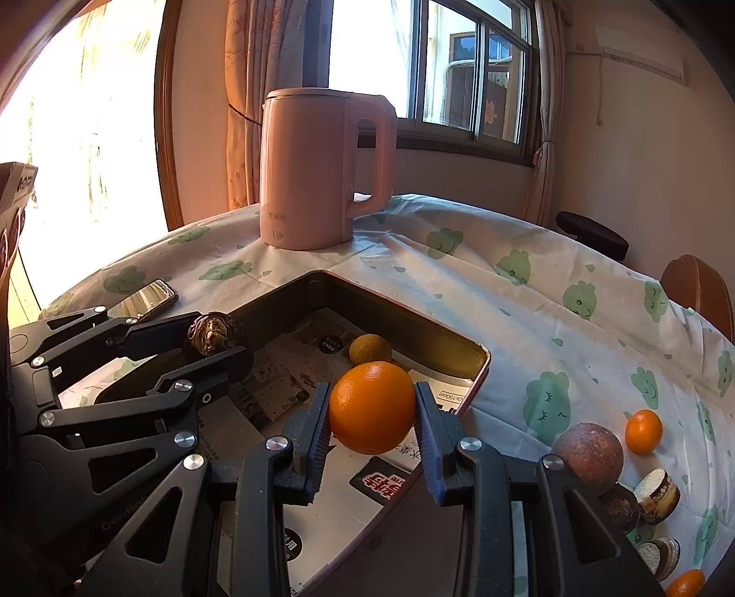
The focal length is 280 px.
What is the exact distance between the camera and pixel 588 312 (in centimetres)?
25.6

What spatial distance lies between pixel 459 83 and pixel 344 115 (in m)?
1.558

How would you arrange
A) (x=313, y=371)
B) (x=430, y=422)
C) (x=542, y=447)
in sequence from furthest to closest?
(x=313, y=371)
(x=542, y=447)
(x=430, y=422)

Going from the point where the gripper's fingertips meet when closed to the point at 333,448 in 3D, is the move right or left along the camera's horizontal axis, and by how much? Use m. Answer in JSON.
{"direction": "left", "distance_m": 0.022}

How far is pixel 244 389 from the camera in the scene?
0.572 feet

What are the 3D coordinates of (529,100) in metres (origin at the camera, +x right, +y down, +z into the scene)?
(1.196, -1.629, 1.395)

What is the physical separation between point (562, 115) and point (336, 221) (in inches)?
97.93

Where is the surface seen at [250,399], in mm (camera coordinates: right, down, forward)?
(-79, 55, 168)

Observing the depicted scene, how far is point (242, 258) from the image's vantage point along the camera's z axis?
13.07 inches

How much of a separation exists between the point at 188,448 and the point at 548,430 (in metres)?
0.201

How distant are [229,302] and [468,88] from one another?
6.023ft

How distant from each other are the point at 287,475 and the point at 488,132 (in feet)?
6.838

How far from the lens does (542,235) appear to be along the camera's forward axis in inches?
12.05

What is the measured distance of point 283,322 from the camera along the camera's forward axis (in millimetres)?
216

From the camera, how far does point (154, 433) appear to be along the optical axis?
0.236 feet

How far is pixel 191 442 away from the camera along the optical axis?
6.9 centimetres

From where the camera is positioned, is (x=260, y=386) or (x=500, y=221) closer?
(x=260, y=386)

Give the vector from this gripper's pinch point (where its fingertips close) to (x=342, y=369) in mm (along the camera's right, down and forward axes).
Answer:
(-21, 1, 67)

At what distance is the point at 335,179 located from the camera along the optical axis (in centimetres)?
32.0

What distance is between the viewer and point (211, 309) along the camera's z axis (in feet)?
0.808

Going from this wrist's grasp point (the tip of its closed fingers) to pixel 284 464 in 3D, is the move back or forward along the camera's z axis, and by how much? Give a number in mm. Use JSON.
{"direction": "back", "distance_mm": 58}

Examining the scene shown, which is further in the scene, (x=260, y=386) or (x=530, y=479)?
(x=260, y=386)

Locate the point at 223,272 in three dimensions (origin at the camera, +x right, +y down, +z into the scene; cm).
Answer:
(-17.6, -5.2, 30.0)

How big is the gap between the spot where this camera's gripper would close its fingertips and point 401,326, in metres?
0.073

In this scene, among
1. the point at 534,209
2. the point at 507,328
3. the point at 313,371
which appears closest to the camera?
the point at 313,371

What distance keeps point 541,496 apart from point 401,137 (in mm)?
1362

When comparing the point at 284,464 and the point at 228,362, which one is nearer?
the point at 284,464
